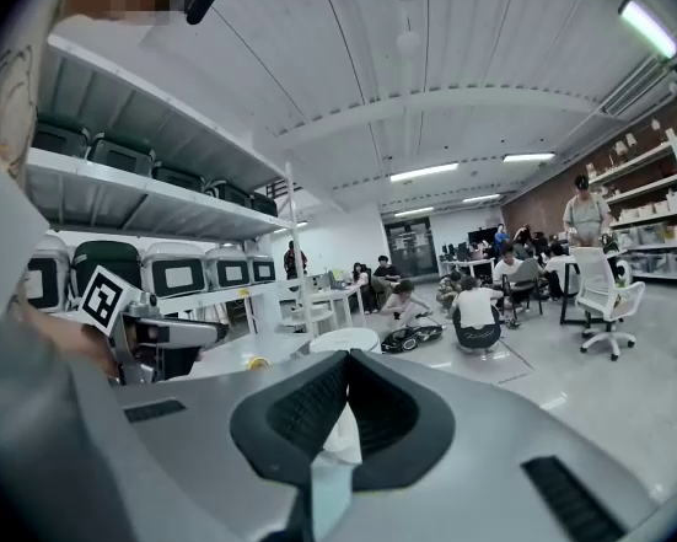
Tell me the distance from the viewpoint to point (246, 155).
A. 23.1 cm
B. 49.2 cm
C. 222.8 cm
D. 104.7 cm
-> D. 104.7 cm
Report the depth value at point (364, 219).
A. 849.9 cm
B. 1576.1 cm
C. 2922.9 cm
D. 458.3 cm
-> D. 458.3 cm
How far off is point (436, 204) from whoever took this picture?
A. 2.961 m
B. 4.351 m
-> B. 4.351 m
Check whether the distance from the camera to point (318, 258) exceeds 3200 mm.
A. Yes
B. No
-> A. Yes
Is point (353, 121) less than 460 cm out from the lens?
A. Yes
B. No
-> A. Yes
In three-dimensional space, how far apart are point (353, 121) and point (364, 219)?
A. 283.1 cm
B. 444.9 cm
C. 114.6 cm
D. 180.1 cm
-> A. 283.1 cm
